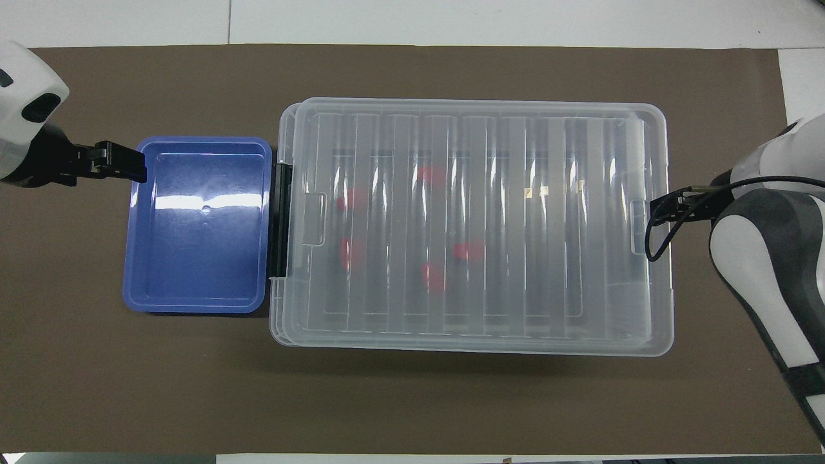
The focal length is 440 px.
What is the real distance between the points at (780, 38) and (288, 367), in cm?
118.9
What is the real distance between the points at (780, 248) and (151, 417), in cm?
95.9
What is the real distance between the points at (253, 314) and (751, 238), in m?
0.766
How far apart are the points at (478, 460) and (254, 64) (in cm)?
88.2
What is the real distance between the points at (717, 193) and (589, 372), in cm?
42.8
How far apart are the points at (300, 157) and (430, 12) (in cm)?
45.5
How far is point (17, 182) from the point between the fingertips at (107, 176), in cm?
14.1
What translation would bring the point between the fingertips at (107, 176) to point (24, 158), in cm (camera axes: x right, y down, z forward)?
3.0, 0.4, -15.6
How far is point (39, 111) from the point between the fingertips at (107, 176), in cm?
18.8
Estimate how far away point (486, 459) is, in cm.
81.3
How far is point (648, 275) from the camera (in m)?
0.671
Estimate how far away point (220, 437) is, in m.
0.808
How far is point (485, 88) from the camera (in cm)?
88.8
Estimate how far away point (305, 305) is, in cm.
67.2
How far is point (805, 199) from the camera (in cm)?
36.6
